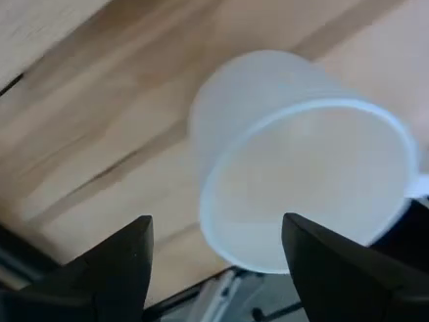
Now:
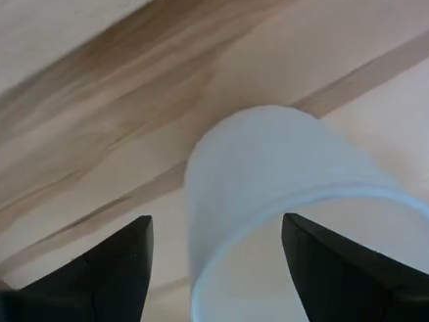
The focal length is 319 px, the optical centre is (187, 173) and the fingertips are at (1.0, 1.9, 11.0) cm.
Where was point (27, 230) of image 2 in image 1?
[58, 184]
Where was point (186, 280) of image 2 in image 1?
[196, 224]
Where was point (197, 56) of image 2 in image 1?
[198, 9]
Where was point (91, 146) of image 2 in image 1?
[107, 103]
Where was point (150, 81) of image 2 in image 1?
[156, 37]
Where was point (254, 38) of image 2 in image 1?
out of view
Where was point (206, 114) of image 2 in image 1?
[207, 65]
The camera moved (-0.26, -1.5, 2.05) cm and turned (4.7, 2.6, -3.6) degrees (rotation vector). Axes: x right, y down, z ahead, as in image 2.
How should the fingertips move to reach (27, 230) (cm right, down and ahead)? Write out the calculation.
Match in image 1: (58, 184)
Lens distortion: small
With the camera's turn undone = (58, 184) rotated by (-4.7, -2.6, 3.6) degrees = (39, 202)
Parallax in y = 202 - 230 = -28 px
Pixels from centre = 202 - 173 = 29 px
Depth = (focal length * move down - pixels from centre * move ahead) / parallax = (319 * (-1.5) - 29 * 2.05) / (-28) = (-478.5 - 59.45) / (-28) = -537.95 / (-28) = 19.2 cm
Right of the camera = (x - centre x) * depth / focal length = (27 - 187) * 19.2 / 319 = -9.6 cm
Down from the camera = (y - centre y) * depth / focal length = (230 - 173) * 19.2 / 319 = 3.4 cm
Offset = (right, down, depth) - fingertips = (-9.6, 3.4, 19.2) - (1.0, 1.9, 11.0) = (-10.6, 1.5, 8.2) cm
Between the fingers? no
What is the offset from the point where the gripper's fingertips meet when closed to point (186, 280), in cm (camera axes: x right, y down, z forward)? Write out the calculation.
Match in image 1: (196, 224)
Lens distortion: small
With the camera's turn undone = (196, 224) rotated by (-4.7, -2.6, 3.6) degrees = (177, 251)
Parallax in y = 251 - 280 = -29 px
Pixels from centre = 251 - 173 = 78 px
Depth = (focal length * move down - pixels from centre * move ahead) / parallax = (319 * (-1.5) - 78 * 2.05) / (-29) = (-478.5 - 159.9) / (-29) = -638.4 / (-29) = 22.0 cm
Right of the camera = (x - centre x) * depth / focal length = (186 - 187) * 22.0 / 319 = -0.1 cm
Down from the camera = (y - centre y) * depth / focal length = (280 - 173) * 22.0 / 319 = 7.4 cm
Offset = (right, down, depth) - fingertips = (-0.1, 7.4, 22.0) - (1.0, 1.9, 11.0) = (-1.1, 5.5, 11.0) cm
Between the fingers? no
